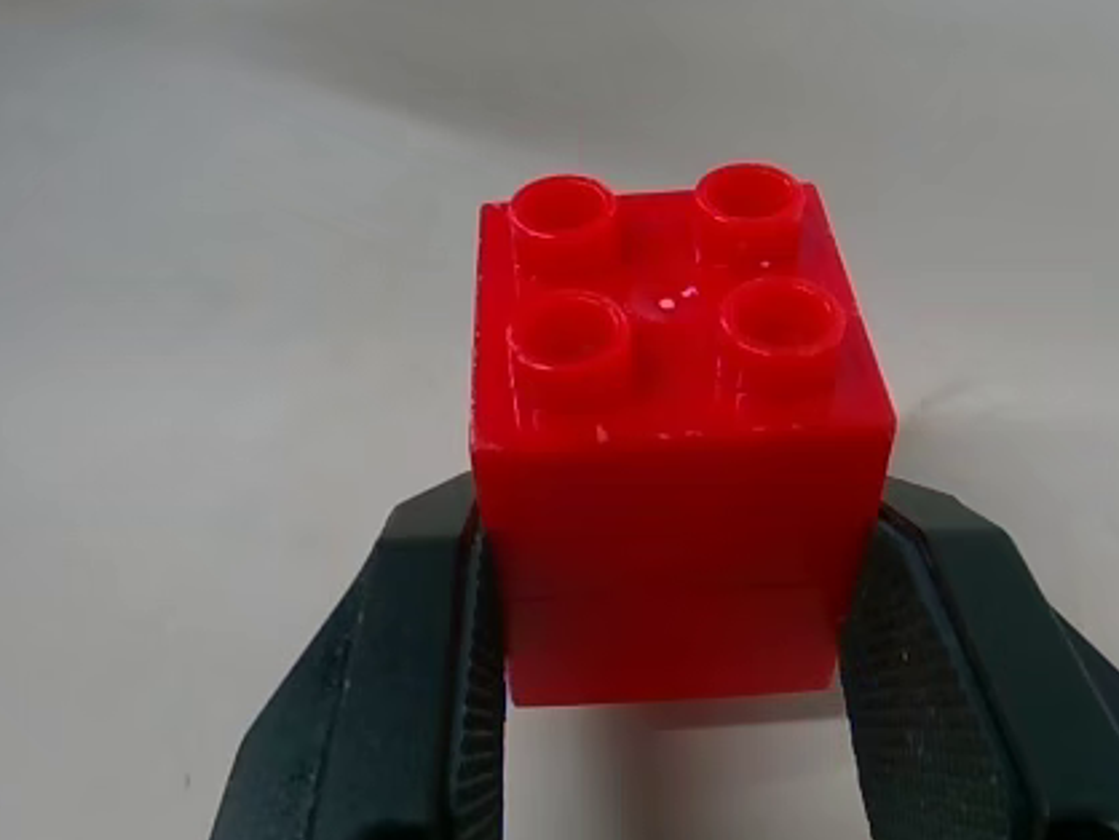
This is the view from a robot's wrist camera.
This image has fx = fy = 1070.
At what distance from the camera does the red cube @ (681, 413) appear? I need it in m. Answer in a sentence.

From the lens, the red cube @ (681, 413) is about 0.077 metres away.

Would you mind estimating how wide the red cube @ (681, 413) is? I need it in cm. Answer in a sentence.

To fit around the red cube @ (681, 413), the fingers should spread 3.0 centimetres.

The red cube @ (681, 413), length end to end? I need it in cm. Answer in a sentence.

The real-world length of the red cube @ (681, 413) comes to approximately 4.6 centimetres.

